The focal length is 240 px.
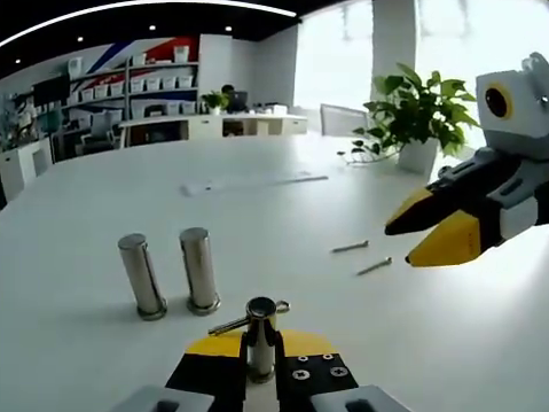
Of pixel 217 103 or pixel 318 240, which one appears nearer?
pixel 318 240

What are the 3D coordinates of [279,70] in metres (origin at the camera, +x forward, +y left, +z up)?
(4.434, -0.139, 2.767)

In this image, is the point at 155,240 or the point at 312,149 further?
the point at 312,149

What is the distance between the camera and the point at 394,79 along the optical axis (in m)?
0.65

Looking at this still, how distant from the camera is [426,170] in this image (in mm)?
694

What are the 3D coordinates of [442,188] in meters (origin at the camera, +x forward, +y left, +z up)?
(0.154, -0.130, 0.016)

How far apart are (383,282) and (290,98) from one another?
4.59 metres

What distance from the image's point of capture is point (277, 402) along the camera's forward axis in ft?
0.35

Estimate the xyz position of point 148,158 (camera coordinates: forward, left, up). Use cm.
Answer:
(62.2, 35.7, 14.1)

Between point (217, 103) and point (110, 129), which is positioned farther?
point (110, 129)

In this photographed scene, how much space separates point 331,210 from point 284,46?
4938 millimetres

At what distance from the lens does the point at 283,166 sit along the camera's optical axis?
0.58 meters

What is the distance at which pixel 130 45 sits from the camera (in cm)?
377.5

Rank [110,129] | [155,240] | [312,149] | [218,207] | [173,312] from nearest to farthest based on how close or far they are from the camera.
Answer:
[173,312]
[155,240]
[218,207]
[312,149]
[110,129]

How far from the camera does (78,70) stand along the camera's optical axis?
10.594ft

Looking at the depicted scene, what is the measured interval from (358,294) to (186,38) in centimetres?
590.2

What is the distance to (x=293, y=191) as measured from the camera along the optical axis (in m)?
0.43

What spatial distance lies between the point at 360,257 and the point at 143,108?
5174 mm

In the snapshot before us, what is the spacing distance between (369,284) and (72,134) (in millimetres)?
5517

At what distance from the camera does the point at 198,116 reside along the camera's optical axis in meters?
2.58

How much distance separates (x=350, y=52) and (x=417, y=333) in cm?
369.4

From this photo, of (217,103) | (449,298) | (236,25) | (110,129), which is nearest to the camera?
(449,298)

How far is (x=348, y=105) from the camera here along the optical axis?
3.13 meters
